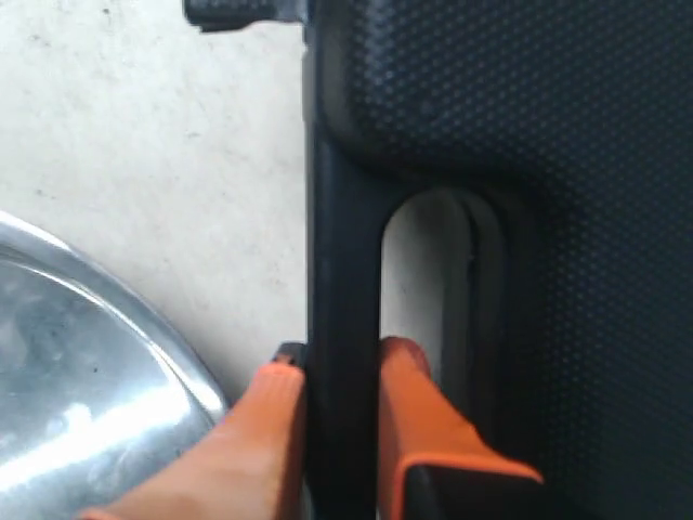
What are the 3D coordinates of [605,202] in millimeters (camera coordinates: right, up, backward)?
(46, 6, -96)

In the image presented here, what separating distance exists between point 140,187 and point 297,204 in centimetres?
5.2

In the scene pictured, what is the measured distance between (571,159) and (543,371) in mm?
40

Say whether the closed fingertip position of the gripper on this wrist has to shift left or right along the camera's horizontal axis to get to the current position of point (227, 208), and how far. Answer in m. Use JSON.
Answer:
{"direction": "left", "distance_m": 0.039}

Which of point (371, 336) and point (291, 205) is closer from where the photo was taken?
point (371, 336)

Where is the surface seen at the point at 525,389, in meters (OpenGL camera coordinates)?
(0.035, -0.029, -0.103)

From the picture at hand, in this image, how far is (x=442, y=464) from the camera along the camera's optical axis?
0.072 meters

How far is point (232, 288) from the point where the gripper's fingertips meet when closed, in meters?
0.074

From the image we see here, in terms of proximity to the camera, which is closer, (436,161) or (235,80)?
(436,161)

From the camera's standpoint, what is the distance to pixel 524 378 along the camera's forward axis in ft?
0.338

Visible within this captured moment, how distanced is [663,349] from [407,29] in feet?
0.248

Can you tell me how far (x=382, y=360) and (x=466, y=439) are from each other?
29mm

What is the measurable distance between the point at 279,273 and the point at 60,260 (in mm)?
66

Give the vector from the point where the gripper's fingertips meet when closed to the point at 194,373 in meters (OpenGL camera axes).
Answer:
(-0.044, -0.008, -0.039)

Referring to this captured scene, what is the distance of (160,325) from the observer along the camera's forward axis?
6.25 inches

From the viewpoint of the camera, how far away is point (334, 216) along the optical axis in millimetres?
97

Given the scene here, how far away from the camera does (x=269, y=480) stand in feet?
0.220

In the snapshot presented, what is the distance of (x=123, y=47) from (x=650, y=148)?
15.4 centimetres

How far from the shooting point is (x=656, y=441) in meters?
0.105

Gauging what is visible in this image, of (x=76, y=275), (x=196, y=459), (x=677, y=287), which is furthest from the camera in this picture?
(x=76, y=275)

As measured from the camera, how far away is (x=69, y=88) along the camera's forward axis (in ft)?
0.569

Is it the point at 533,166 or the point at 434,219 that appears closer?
the point at 533,166

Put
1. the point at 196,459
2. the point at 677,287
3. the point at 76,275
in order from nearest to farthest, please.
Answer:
the point at 196,459
the point at 677,287
the point at 76,275

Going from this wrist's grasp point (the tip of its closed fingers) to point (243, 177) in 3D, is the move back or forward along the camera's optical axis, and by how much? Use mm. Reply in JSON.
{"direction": "forward", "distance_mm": 58}

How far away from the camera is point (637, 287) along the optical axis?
0.324 feet

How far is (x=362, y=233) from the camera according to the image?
0.322 ft

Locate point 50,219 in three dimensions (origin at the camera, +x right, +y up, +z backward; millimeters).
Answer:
(-96, 6, -176)
